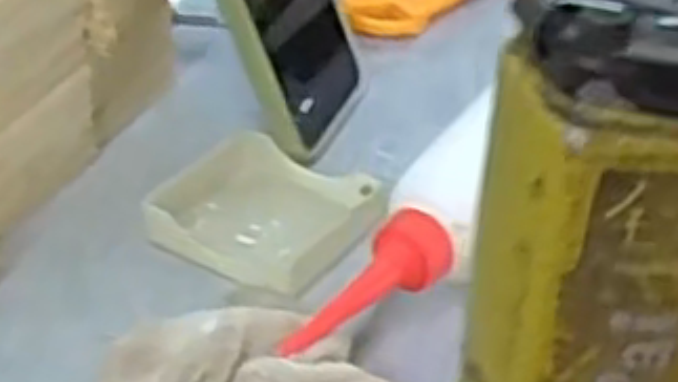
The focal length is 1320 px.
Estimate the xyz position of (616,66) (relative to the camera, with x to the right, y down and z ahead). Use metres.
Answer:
(0.042, -0.019, 0.197)

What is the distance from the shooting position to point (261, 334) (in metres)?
0.45

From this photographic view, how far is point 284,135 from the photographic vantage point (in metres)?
0.58

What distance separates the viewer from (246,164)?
57.5cm

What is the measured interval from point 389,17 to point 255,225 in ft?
0.59

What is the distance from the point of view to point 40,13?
522mm

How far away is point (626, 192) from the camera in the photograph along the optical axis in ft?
0.67

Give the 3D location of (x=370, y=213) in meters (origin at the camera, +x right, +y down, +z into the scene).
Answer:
(0.013, 0.009, 0.546)

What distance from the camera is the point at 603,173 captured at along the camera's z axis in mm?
200

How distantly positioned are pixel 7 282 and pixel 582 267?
36.1 cm

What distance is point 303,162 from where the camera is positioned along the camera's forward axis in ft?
1.93

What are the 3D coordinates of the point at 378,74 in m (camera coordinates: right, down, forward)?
(0.020, -0.057, 0.643)

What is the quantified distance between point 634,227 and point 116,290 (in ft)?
1.13

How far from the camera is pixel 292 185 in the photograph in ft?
1.88

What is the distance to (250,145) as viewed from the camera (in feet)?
1.89

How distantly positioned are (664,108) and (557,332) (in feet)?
0.13
